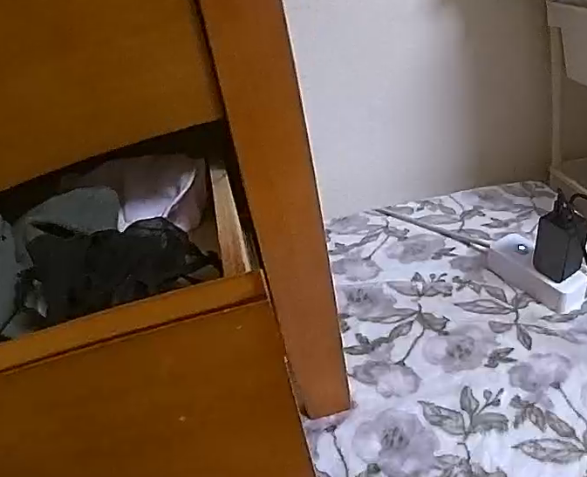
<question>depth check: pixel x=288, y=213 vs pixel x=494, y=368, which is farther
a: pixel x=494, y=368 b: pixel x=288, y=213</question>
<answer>a</answer>
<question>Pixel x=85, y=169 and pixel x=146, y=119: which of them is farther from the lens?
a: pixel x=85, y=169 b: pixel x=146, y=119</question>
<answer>a</answer>
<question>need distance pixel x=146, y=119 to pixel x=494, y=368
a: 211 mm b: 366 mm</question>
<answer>b</answer>
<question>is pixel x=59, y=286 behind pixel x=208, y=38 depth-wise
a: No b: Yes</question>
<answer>a</answer>
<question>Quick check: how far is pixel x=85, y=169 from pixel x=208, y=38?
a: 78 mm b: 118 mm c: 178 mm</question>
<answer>c</answer>
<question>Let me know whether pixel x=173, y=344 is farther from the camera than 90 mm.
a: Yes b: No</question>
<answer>a</answer>
